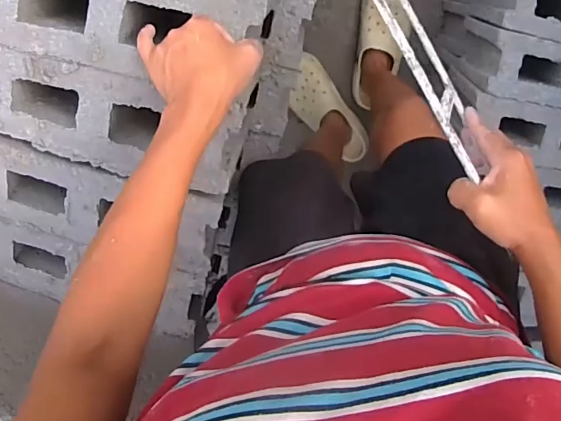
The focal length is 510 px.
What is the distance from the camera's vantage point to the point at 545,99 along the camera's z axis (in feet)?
2.24

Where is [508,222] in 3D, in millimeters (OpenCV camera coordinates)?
(169, 14, 357)

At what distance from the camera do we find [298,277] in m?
0.41

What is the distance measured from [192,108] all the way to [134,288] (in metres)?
0.14

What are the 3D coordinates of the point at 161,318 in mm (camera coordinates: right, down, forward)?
(-143, 135, 601)

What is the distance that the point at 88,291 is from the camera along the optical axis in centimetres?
29.2

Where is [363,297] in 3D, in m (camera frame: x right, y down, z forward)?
(0.052, 0.056, 0.320)

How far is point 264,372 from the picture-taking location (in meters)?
0.22

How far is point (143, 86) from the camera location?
45.5 cm

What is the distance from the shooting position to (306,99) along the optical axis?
3.611 feet

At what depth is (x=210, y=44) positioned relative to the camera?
1.280 ft

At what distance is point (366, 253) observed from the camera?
1.347ft

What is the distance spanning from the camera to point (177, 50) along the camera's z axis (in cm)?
39.5
